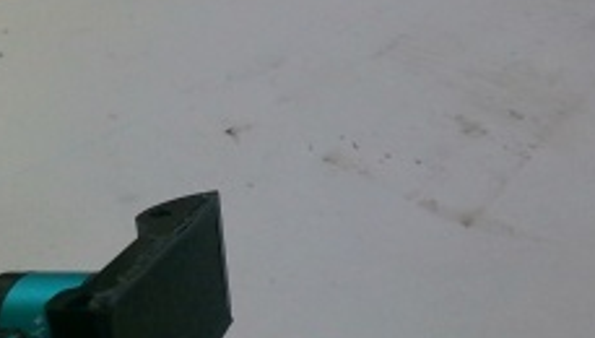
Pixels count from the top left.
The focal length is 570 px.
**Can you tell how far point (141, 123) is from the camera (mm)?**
Maybe 283 mm.

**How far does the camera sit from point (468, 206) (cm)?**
Around 22.6 cm.

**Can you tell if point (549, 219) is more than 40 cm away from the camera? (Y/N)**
N

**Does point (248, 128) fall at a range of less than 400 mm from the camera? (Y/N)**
Y

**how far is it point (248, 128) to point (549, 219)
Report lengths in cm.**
roughly 14.4 cm

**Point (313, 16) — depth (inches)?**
16.0 in, roughly.

